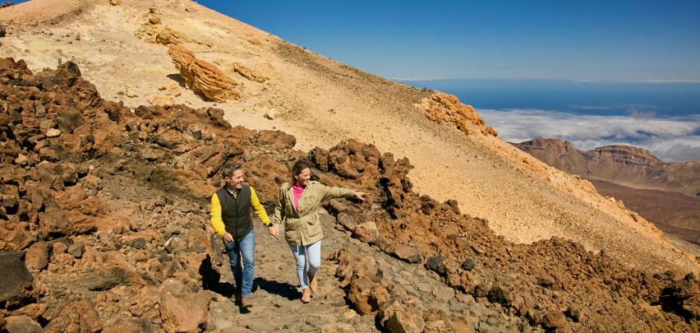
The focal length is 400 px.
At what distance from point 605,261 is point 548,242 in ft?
5.12

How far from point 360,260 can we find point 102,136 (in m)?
5.79

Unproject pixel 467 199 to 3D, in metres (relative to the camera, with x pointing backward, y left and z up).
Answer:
(-13.51, -3.96, -1.11)

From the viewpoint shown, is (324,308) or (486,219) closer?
(324,308)

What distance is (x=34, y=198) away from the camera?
520 centimetres

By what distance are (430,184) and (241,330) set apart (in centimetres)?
1005

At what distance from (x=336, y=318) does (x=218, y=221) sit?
1.97 m

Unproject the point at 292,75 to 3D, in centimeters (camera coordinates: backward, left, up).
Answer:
(-1972, 286, 450)

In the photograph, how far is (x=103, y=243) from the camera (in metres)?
5.34

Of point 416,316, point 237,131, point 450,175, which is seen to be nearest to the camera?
point 416,316

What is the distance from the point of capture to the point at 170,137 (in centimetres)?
877

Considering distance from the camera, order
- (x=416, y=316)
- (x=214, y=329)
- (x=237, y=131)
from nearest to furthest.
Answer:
(x=214, y=329) → (x=416, y=316) → (x=237, y=131)

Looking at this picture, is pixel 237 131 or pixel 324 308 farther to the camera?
pixel 237 131

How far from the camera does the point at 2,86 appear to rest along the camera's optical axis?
7688mm

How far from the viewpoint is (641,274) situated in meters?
11.7

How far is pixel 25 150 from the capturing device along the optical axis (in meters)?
6.77

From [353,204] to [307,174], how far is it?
515cm

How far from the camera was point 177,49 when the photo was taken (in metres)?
16.2

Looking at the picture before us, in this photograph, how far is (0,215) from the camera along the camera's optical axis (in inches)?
179

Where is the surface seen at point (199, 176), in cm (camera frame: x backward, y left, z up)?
(-814, 307, -20)

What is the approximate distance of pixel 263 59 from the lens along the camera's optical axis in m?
20.6

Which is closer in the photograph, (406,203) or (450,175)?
(406,203)

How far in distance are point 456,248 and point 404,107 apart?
11.3m
